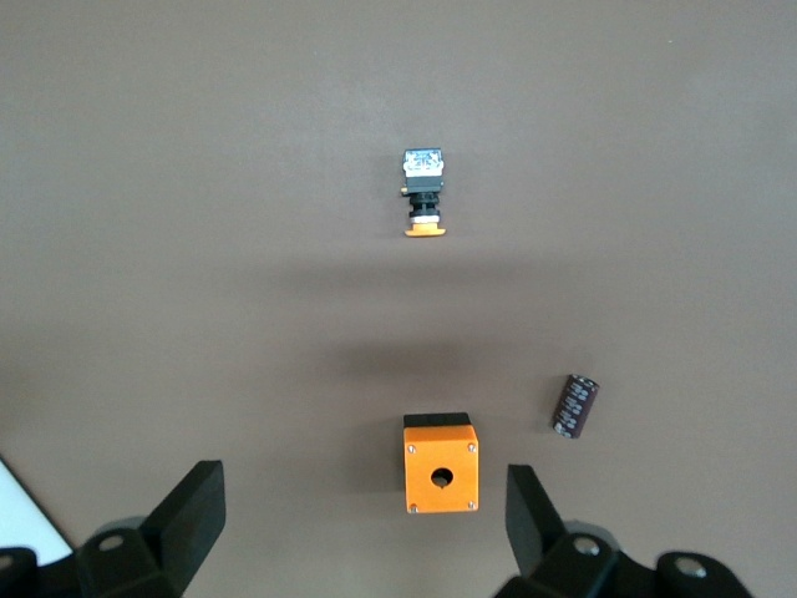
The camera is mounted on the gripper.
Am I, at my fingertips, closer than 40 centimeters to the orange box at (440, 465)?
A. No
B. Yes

B

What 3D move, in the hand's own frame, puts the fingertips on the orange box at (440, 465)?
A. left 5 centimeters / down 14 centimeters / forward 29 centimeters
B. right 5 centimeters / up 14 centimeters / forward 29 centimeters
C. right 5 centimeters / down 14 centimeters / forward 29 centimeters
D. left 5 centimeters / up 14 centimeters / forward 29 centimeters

C

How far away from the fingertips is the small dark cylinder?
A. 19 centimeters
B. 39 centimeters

B

